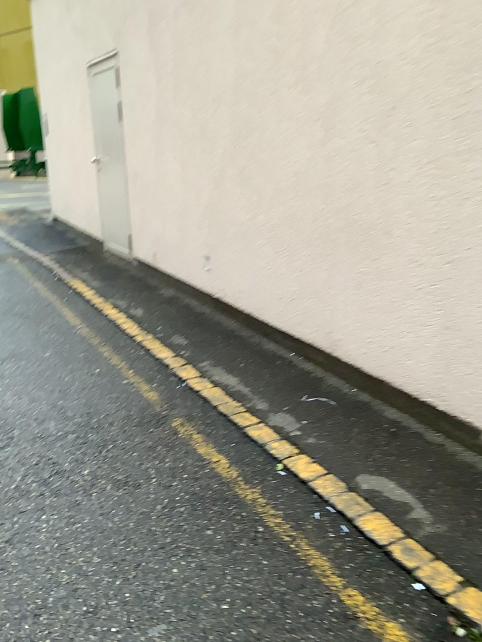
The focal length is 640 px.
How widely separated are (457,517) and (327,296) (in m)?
1.59

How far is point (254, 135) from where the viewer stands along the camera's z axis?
13.7ft

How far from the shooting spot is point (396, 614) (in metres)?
2.00

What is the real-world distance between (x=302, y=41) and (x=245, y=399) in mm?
1989

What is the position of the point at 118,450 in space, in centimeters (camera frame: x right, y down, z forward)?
(-57, 60, 299)

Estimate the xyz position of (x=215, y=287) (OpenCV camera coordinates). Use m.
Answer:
(-0.20, -0.26, 4.97)

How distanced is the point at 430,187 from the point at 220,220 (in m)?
2.17

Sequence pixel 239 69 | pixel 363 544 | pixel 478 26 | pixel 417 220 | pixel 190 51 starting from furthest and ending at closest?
1. pixel 190 51
2. pixel 239 69
3. pixel 417 220
4. pixel 478 26
5. pixel 363 544

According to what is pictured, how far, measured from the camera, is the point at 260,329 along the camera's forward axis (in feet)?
14.9

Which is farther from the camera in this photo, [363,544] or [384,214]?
[384,214]

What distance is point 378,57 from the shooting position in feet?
9.88

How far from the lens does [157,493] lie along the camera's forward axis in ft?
8.67

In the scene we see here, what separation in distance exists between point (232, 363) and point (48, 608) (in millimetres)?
2201

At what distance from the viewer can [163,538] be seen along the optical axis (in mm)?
2341

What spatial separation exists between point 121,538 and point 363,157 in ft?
6.94

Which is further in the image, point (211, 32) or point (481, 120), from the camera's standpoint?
point (211, 32)

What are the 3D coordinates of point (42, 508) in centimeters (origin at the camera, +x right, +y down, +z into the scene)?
(-77, 73, 250)

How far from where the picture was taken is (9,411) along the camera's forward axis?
3.38 metres

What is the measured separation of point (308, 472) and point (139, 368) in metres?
1.60

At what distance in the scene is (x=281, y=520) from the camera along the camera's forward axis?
2.46m

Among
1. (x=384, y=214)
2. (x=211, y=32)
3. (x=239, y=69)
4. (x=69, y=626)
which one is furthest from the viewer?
(x=211, y=32)

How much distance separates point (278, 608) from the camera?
6.60ft

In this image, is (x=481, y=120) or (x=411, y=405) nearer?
(x=481, y=120)
